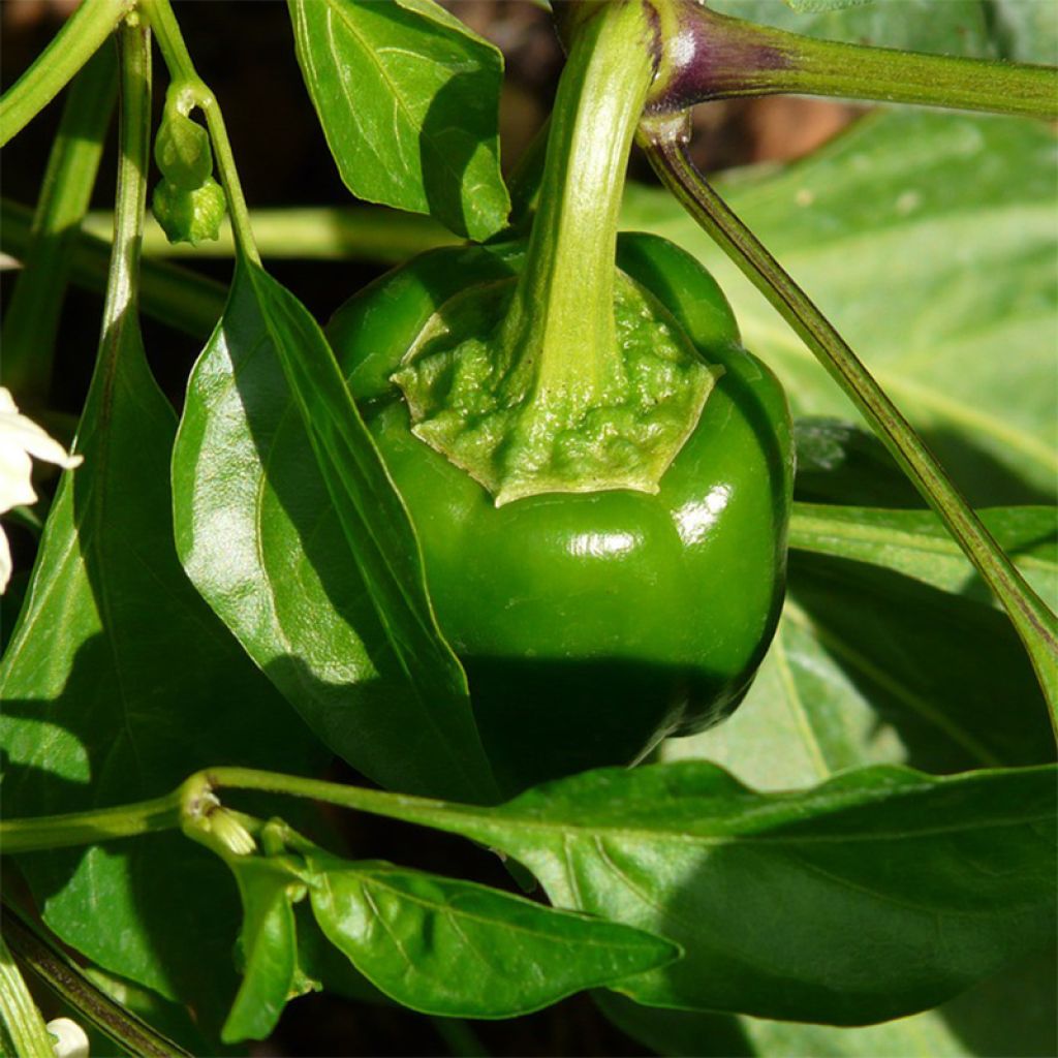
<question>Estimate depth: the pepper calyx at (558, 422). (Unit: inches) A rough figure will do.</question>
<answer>about 15 in</answer>
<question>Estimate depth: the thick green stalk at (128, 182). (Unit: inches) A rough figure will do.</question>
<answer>about 15 in</answer>
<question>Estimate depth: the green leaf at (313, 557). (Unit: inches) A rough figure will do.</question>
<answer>about 14 in</answer>
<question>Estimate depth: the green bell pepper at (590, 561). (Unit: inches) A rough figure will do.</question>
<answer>about 14 in</answer>
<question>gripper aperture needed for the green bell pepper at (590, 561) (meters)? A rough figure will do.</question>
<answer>about 0.08 m</answer>
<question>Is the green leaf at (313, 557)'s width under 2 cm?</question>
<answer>no</answer>
